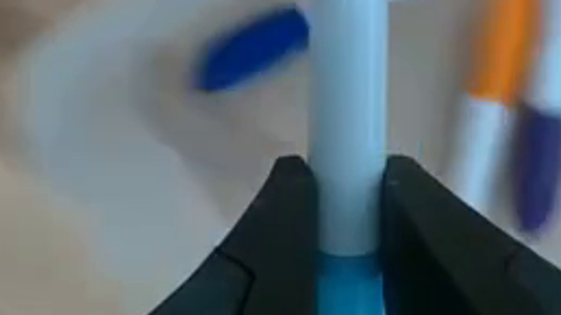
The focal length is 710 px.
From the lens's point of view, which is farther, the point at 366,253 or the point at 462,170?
the point at 462,170

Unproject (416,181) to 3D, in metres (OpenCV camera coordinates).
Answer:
(0.018, 0.003, 0.096)

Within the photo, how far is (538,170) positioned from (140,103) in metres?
0.120

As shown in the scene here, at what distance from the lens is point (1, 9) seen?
212 mm

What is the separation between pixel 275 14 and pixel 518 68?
0.237 feet

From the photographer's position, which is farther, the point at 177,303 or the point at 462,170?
the point at 462,170

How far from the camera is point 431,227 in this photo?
82 mm

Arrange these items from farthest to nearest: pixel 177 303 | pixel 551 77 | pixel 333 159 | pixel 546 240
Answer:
pixel 546 240 > pixel 551 77 > pixel 333 159 > pixel 177 303

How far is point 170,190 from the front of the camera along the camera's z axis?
0.222 meters

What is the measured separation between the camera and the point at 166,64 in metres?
0.214

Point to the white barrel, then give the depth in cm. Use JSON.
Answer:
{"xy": [355, 133], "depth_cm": 10.2}

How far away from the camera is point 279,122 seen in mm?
216

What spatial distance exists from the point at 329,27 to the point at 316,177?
0.022 m

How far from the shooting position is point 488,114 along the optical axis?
0.663 feet

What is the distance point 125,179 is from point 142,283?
0.111 ft

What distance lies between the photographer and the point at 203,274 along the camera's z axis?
0.237 feet

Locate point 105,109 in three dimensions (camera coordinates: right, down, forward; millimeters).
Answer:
(-54, -15, 217)

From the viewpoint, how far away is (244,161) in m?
0.219

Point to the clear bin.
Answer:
(470,59)
